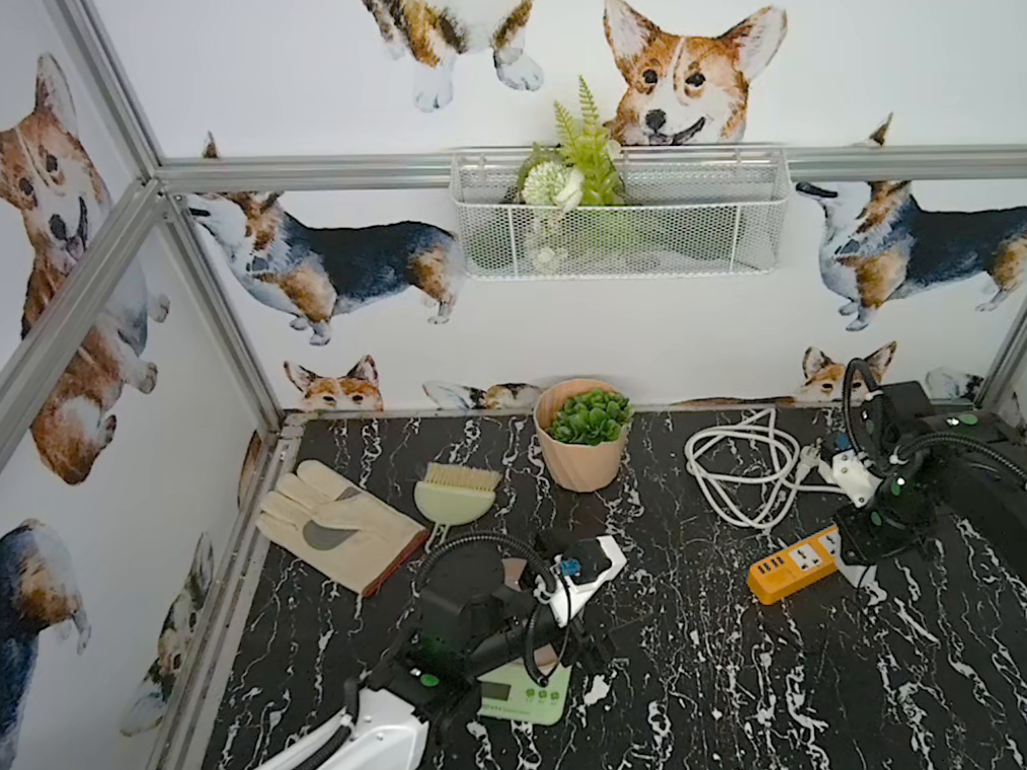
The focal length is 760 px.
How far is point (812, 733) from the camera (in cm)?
90.1
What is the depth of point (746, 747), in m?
0.89
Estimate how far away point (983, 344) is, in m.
1.20
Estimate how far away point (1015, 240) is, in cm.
106.1
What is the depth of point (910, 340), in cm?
119.3
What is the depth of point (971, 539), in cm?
108.0
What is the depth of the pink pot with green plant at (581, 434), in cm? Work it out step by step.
Edge pixels: (537, 434), (625, 434)
Physical span ≈ 12.3 cm
Apparent span = 625 - 537 = 88 px
Distance from the camera = focal length · physical span / apparent span = 760 · 12.3 / 88 = 106.2 cm
